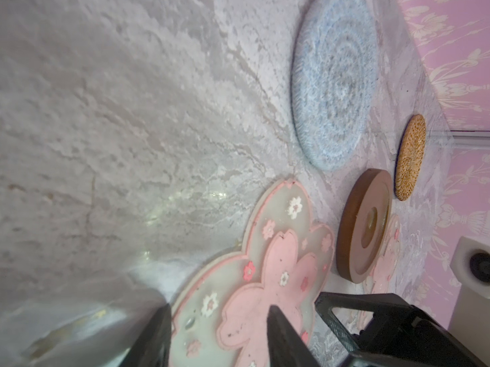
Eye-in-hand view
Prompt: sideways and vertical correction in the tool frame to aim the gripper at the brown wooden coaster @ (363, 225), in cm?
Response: Move 14.1 centimetres right and 3.8 centimetres down.

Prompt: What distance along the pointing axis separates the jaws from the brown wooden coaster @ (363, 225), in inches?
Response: It's 4.5 inches.

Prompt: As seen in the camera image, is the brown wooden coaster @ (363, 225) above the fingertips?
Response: Yes.

